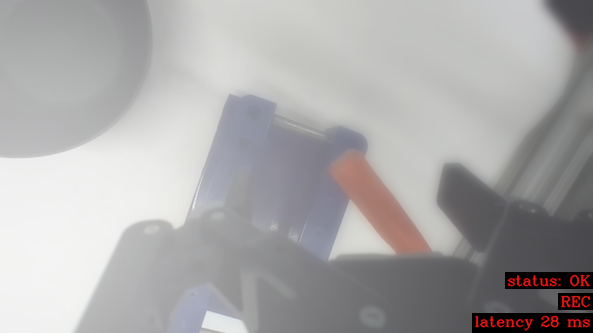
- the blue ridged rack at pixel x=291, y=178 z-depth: 12.2 inches
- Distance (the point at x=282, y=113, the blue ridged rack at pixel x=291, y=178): 3.0 inches
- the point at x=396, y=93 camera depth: 13.9 inches
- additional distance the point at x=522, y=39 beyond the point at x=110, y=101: 2.0 inches
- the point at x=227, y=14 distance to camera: 13.5 inches
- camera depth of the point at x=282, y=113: 13.6 inches
